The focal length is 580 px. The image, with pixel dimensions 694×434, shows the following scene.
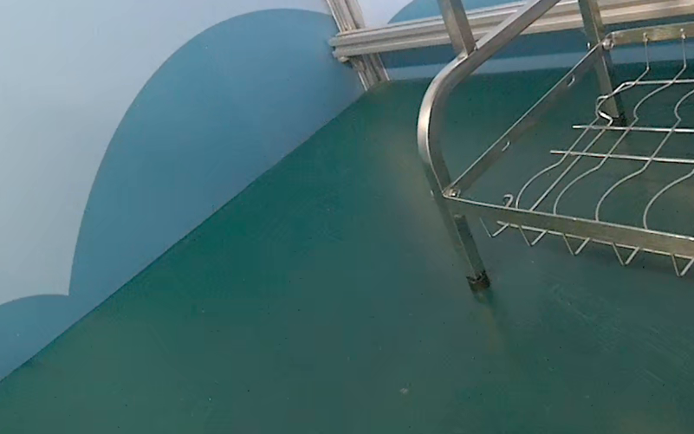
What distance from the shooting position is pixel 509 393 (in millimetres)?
358

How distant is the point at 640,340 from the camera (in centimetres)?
34.2

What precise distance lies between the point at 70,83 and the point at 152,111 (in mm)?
101

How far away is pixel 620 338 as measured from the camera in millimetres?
351

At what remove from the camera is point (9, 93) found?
0.716m

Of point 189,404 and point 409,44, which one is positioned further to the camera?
point 409,44

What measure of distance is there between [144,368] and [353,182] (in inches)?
11.88

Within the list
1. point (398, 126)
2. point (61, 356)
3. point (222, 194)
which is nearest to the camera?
point (61, 356)

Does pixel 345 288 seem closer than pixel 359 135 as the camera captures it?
Yes

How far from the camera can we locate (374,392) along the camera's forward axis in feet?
1.361

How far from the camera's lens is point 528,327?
394mm

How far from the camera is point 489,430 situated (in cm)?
34.5

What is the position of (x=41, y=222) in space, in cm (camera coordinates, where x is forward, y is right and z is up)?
(75.1, -36.9, -0.5)

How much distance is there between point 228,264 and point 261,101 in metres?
0.285

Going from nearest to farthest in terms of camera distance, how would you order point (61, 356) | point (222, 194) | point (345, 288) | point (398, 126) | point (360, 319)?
1. point (360, 319)
2. point (345, 288)
3. point (61, 356)
4. point (398, 126)
5. point (222, 194)

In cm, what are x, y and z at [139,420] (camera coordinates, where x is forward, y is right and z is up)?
(52.6, -17.6, -16.3)

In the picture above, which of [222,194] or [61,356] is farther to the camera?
[222,194]

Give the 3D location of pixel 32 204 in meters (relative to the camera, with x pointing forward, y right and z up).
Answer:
(0.743, -0.375, 0.016)

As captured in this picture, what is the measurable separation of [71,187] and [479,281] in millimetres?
552

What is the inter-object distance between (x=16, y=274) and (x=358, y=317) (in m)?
0.474

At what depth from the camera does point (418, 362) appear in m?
0.419

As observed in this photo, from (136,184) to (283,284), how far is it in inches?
12.51

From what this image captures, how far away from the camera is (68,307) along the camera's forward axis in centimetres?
77.8
